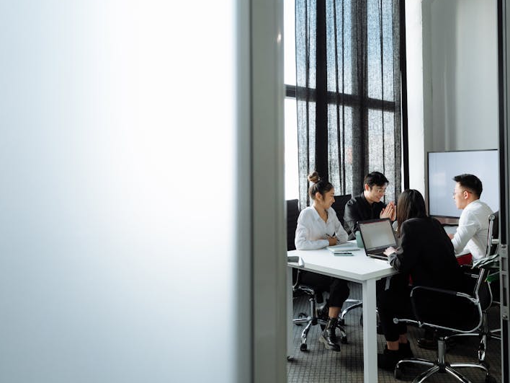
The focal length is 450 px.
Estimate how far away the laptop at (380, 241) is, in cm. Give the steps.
Opposite edges: (379, 219), (379, 258)
Real size: about 29.3 cm
Size in pixels = 258 - 219 = 39 px
Distance from the camera = focal length * real size / size in pixels = 450 * 29.3 / 39 = 338.1 cm
